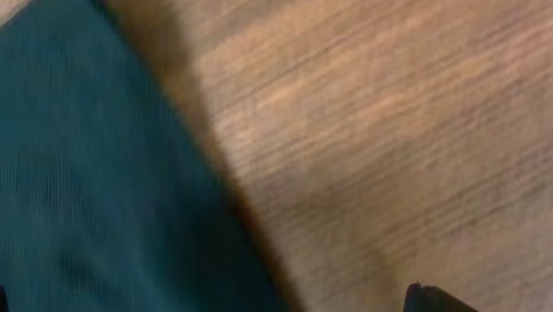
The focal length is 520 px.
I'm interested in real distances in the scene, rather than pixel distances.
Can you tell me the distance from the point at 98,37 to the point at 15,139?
37mm

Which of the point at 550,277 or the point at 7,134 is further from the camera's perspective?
the point at 7,134

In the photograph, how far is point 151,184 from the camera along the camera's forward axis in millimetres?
127

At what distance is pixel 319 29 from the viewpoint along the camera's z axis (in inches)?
4.70

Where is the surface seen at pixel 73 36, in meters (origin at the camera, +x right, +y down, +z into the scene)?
(-0.055, -0.032, 0.134)

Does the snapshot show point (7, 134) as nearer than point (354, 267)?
No

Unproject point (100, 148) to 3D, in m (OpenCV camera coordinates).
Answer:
(-0.045, -0.002, 0.130)

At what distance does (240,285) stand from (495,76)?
0.231 ft

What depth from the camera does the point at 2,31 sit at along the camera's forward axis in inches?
5.50

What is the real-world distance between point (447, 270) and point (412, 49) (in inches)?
1.82

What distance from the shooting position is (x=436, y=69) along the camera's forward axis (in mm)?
113

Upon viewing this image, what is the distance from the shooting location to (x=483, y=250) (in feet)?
0.362

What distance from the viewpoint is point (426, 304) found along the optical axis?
92 millimetres

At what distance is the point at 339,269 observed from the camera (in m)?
0.117

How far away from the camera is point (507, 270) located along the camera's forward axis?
4.31 inches

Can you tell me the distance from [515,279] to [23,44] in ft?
0.433

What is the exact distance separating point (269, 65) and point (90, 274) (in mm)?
69

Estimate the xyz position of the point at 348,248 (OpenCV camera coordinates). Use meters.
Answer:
(0.015, 0.020, 0.117)

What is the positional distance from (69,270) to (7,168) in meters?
0.034

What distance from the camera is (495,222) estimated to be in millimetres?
110
